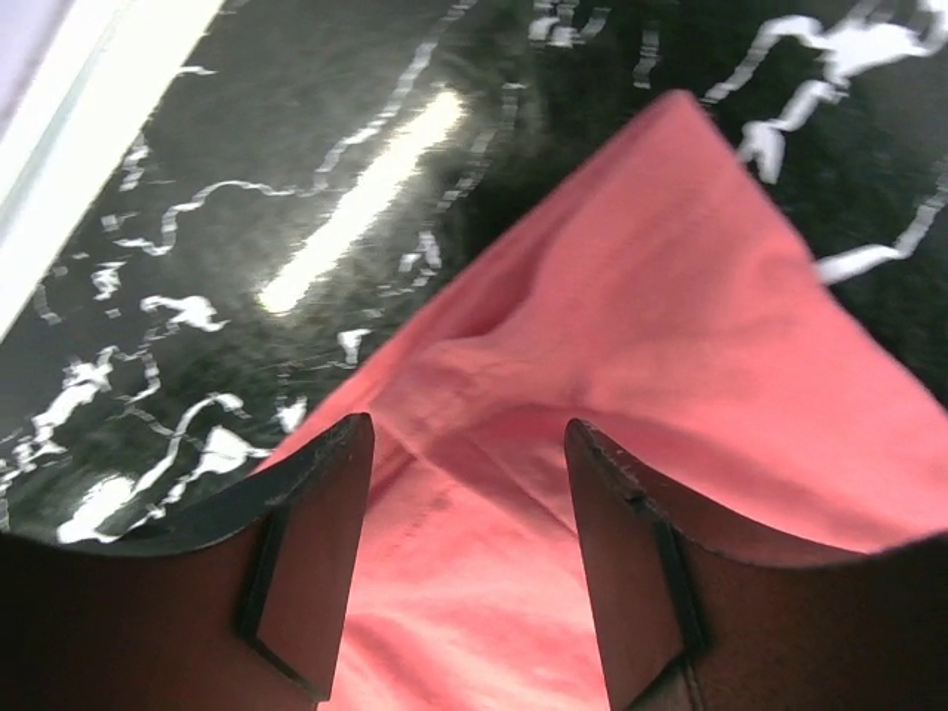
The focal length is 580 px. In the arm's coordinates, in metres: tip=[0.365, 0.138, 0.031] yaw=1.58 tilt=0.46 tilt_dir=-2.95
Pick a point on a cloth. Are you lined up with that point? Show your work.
Cloth: pixel (653, 307)
Going straight down, the gripper lands at: (472, 416)
Offset right in the image: about 0.044 m
Offset up in the image: about 0.033 m
Image right, in the arm's axes = (cos(yaw), sin(yaw)) = (cos(1.58), sin(1.58)) = (-0.009, 1.000)
Image up, in the arm's axes = (-sin(yaw), cos(yaw)) = (-1.000, -0.009)
Move = offset right * image right + offset up * image up = 0.044 * (-0.009, 1.000) + 0.033 * (-1.000, -0.009) = (-0.033, 0.044) m
New position = tip + move = (0.365, 0.138) + (-0.033, 0.044) = (0.332, 0.182) m
Distance to move = sqrt((-0.033)^2 + 0.044^2) = 0.055 m
Lined up (within 0.02 m)? 0.055 >= 0.02, so no
